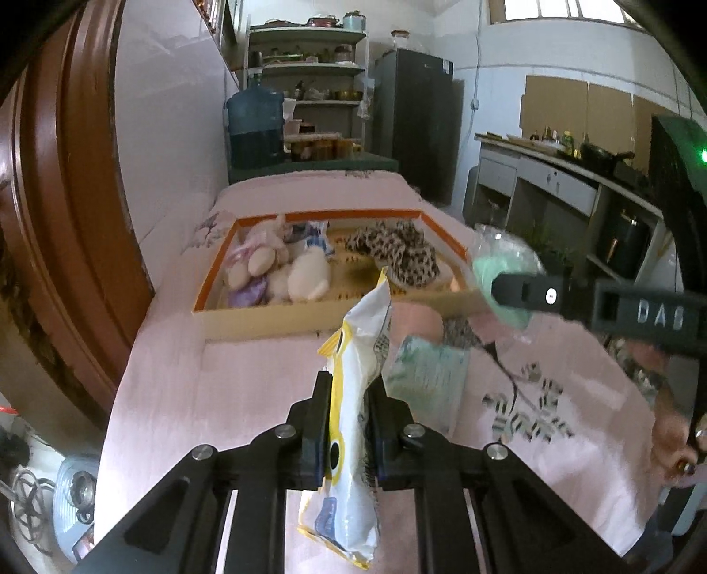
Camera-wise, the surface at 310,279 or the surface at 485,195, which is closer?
The surface at 310,279 is closer to the camera.
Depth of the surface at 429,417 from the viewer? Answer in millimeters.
It's 143 mm away.
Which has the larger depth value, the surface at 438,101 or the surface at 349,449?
The surface at 438,101 is farther.
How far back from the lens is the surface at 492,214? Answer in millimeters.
That's 1508 mm.
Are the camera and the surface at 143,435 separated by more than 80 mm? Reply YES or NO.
YES.
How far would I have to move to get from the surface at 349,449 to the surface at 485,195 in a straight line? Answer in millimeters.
I'd say 1817 mm.
